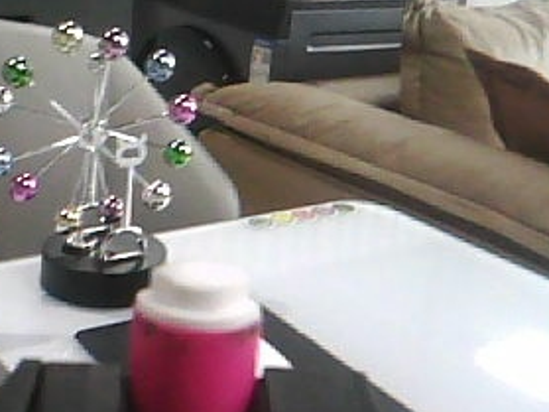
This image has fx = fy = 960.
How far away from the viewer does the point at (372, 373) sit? Roughly 69.7 cm from the viewpoint.
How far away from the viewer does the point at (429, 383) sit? Roughly 69.7 cm from the viewpoint.
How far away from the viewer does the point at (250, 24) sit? Roughly 197.8 cm from the viewpoint.
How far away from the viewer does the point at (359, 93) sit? Roughly 198.5 cm from the viewpoint.
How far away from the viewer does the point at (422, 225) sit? Roughly 99.6 cm from the viewpoint.
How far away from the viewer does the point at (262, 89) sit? Roughly 175.9 cm from the viewpoint.
